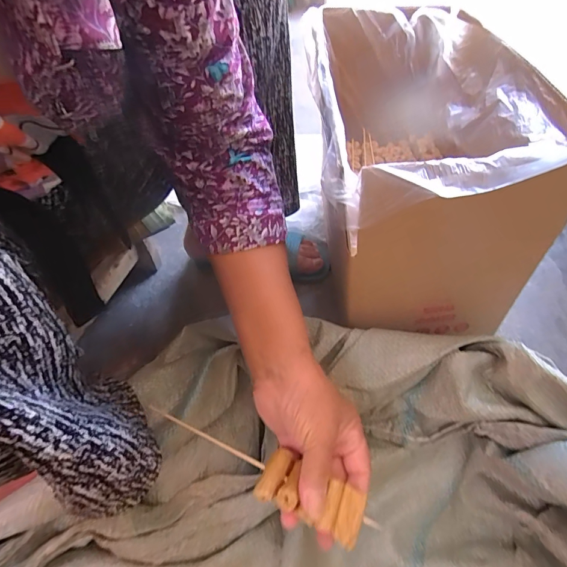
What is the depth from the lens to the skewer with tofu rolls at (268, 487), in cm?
31.3
